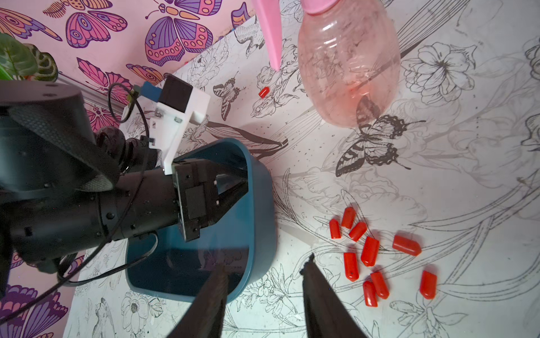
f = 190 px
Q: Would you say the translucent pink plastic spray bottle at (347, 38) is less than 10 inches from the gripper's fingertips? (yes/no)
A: Yes
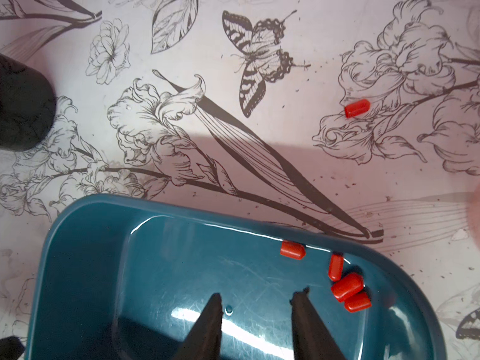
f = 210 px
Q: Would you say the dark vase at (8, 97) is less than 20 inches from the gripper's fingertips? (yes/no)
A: Yes
